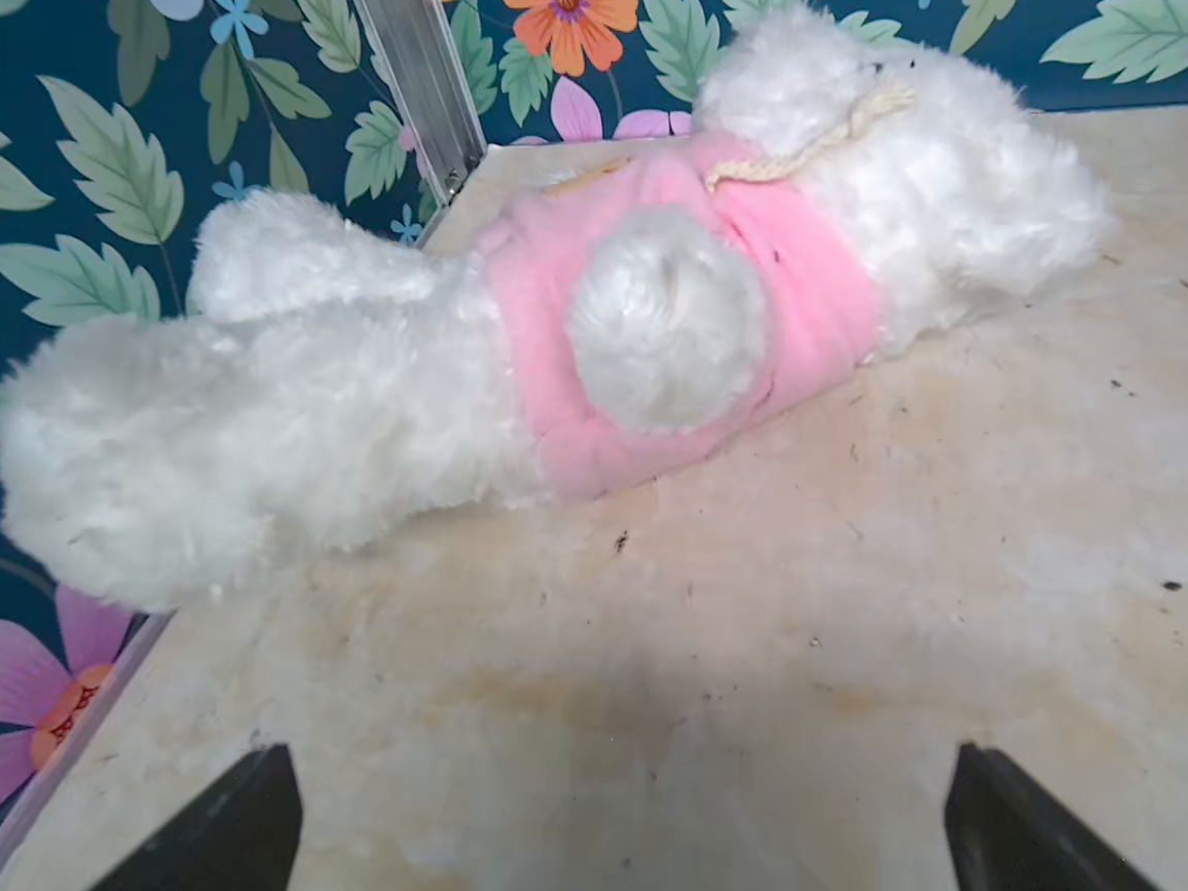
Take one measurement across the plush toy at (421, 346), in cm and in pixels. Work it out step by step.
True span ~ 30.5 cm
Edges: (5, 491), (1043, 131)
Span in the image = sqrt((1043 - 5)**2 + (491 - 131)**2) = 1099 px
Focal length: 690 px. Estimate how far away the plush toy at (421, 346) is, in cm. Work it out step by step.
Distance = focal length * true span / span in the image = 690 * 30.5 / 1099 = 19.1 cm
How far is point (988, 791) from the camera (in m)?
0.086
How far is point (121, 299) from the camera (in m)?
0.311
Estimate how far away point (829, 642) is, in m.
0.208
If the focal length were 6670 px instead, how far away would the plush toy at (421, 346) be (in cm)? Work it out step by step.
Distance = focal length * true span / span in the image = 6670 * 30.5 / 1099 = 185.1 cm
